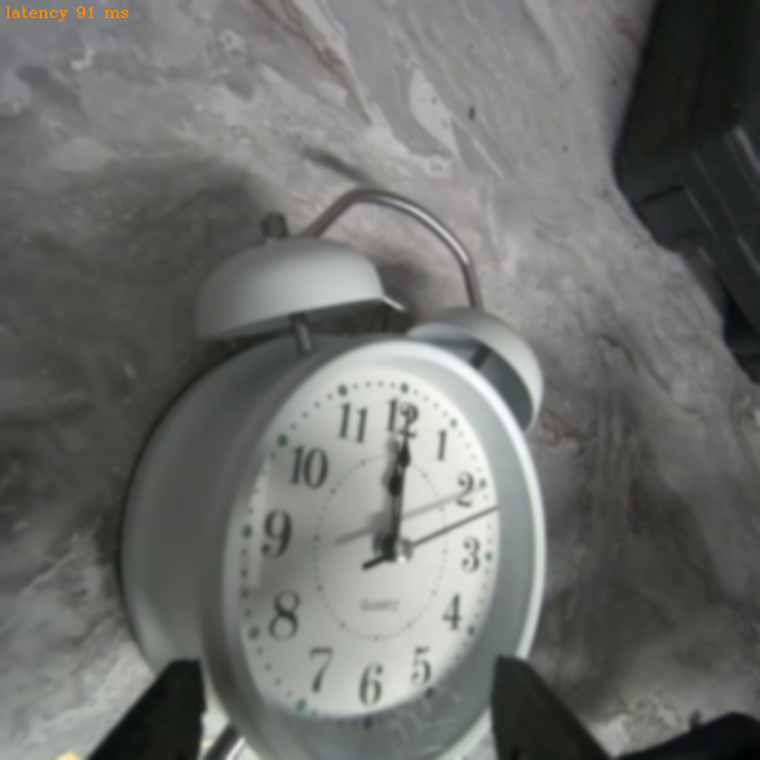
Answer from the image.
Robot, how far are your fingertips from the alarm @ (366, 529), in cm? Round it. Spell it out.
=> three centimetres
